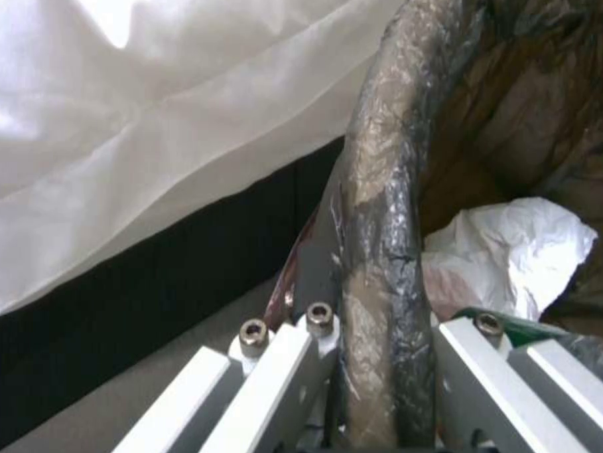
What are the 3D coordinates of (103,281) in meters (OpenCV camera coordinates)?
(-0.174, 0.037, 0.282)

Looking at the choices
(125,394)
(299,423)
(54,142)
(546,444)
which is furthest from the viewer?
(125,394)

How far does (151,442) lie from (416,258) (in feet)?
0.27

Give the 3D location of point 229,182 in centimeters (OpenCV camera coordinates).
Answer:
(-6.3, -2.9, 28.4)

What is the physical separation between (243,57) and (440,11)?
100mm

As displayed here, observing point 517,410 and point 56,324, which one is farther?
point 56,324

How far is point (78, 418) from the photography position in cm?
35.1

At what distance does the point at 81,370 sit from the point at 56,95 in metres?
0.27

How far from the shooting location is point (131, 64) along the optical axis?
14.9 centimetres

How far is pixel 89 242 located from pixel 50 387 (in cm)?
22.1

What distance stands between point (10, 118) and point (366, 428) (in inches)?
6.39

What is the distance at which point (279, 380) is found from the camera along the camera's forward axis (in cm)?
8.0

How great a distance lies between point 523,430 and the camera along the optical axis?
66 mm

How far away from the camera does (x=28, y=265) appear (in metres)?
0.16

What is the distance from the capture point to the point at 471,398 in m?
0.08

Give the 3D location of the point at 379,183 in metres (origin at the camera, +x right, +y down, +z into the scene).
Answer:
(0.026, -0.011, 0.107)

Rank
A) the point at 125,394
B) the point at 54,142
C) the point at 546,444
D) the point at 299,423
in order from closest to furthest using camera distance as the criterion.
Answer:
the point at 546,444
the point at 299,423
the point at 54,142
the point at 125,394

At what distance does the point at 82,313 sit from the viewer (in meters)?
0.29

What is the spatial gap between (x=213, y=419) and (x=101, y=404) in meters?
0.36

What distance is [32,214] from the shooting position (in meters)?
0.15

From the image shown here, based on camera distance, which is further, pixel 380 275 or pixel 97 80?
pixel 97 80

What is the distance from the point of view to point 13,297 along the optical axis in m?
0.16
